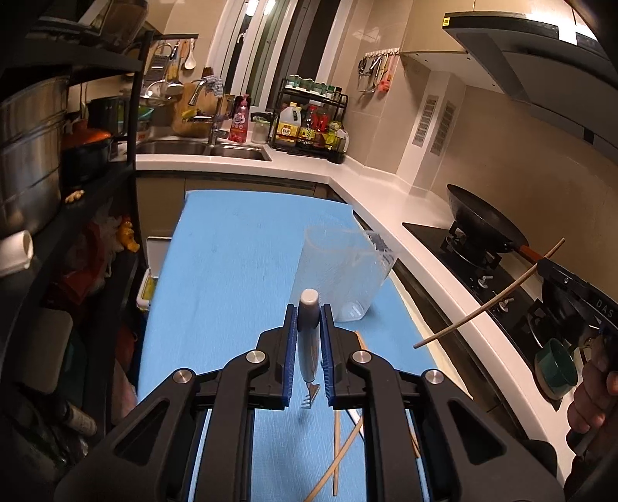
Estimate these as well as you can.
- farther item, pixel (x=238, y=205) vs pixel (x=441, y=210): Pixel (x=441, y=210)
- camera-to-pixel (x=157, y=104) distance: 84.7 centimeters
- distant one of pixel (x=411, y=117), pixel (x=350, y=112): Pixel (x=350, y=112)
- pixel (x=422, y=103) distance to camera: 96.1 centimeters
- pixel (x=335, y=363) distance from viewpoint: 7.8 centimeters
